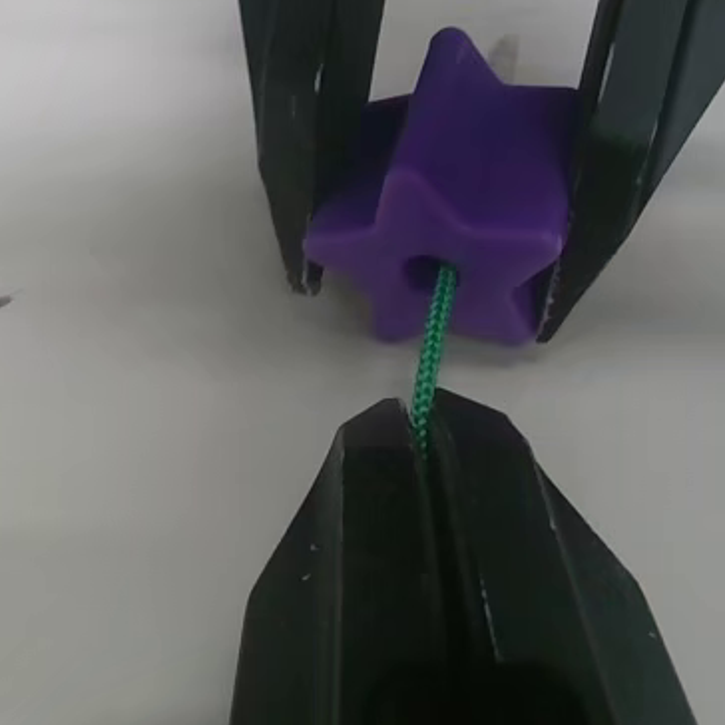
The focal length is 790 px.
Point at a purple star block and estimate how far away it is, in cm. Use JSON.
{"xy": [457, 180], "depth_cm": 9.4}
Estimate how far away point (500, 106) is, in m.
0.101
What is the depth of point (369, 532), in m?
0.065
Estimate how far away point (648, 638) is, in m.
0.062
